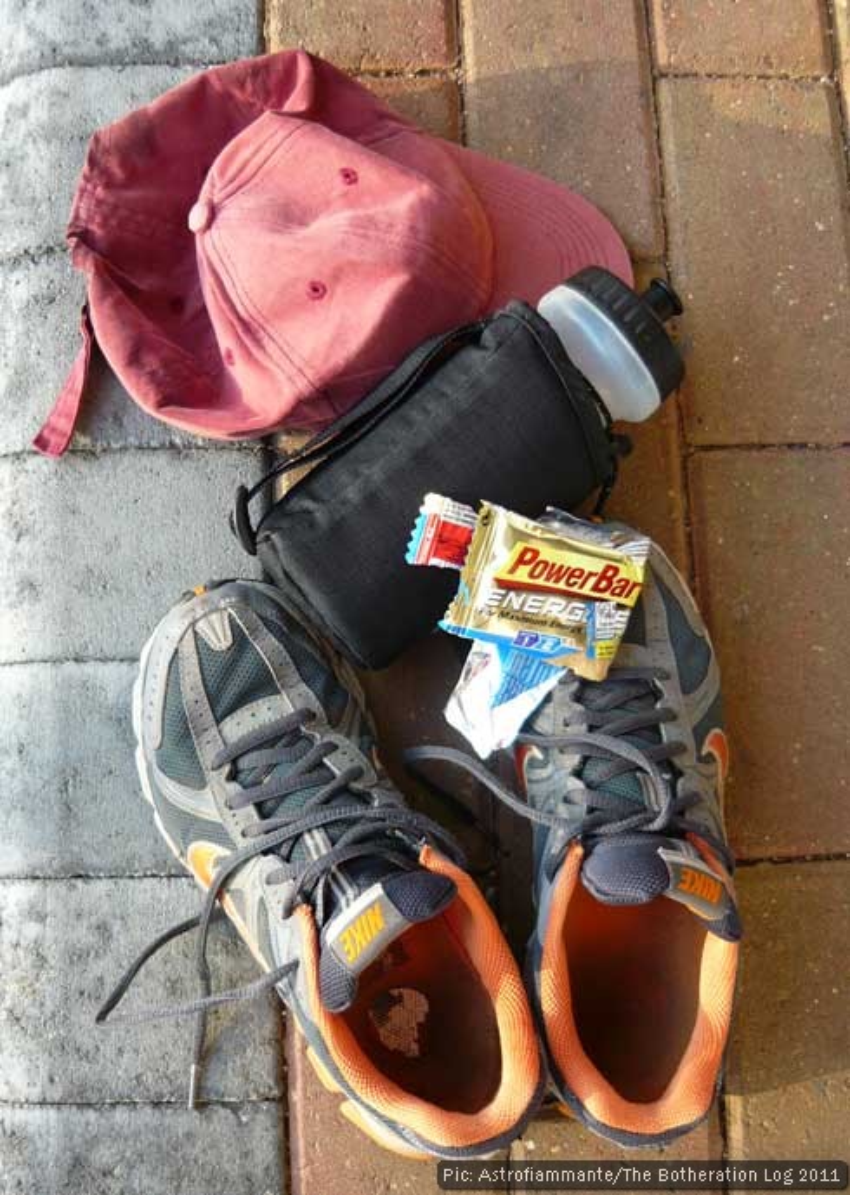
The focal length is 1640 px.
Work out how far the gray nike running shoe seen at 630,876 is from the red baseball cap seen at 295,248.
12.6 inches
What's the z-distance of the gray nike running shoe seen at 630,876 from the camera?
27.1 inches
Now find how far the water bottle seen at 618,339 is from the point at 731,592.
5.7 inches
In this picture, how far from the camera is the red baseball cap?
29.5 inches
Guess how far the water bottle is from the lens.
29.8 inches
